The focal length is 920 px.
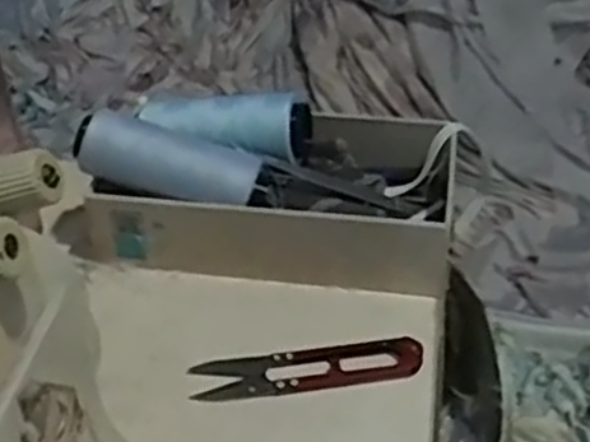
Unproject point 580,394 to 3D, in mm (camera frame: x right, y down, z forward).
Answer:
(291, 177, 940)

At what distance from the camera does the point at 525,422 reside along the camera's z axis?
0.899 m

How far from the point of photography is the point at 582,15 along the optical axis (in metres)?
2.645

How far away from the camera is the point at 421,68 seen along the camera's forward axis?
2159 millimetres

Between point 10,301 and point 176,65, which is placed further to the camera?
point 176,65

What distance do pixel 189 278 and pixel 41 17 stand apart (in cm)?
179.2

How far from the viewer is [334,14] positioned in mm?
2155

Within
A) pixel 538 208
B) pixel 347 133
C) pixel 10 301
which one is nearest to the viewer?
pixel 10 301

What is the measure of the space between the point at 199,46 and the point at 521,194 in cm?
80.3

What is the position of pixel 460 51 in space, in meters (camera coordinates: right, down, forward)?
(0.408, -0.418, 2.261)

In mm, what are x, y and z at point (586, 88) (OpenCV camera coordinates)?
(742, -337, 2334)

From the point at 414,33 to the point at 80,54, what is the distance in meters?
0.791

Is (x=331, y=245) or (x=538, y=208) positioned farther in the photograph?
(x=538, y=208)

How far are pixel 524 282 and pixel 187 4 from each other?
989 millimetres

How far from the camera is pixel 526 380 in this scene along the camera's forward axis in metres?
0.960

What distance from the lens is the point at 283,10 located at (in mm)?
2111

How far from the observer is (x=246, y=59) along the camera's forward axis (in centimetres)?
211.8

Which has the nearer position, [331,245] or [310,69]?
[331,245]

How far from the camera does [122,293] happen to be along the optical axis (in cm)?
53.2

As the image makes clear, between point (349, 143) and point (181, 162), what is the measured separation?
0.414 feet

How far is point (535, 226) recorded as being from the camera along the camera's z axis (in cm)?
195.3

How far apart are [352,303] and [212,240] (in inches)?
3.48

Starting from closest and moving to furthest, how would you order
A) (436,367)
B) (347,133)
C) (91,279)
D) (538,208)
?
1. (436,367)
2. (91,279)
3. (347,133)
4. (538,208)
